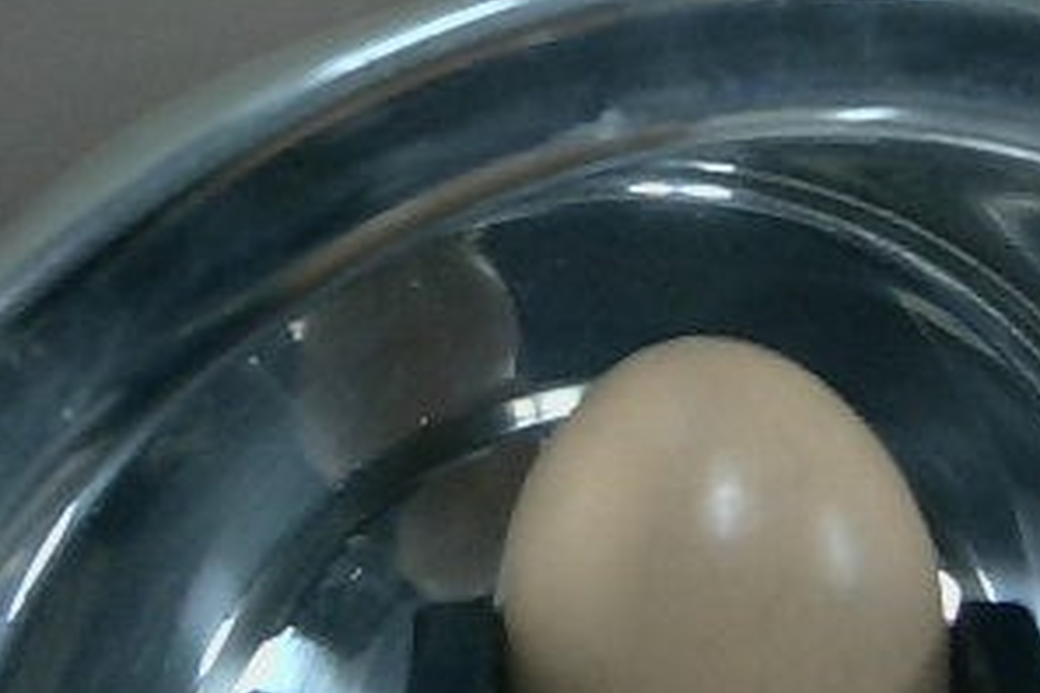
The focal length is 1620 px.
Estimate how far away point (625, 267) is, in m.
0.226
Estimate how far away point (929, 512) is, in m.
0.236
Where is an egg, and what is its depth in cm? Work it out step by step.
Position in the image: (719, 593)
Endpoints: (509, 649), (943, 649)
Span in pixels = 943 − 509 = 434 px
Physical span ≈ 4.1 cm
Distance from the camera = focal length × physical span ÷ span in pixels = 1620 × 4.1 ÷ 434 = 15.3 cm
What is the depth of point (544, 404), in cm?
23.3
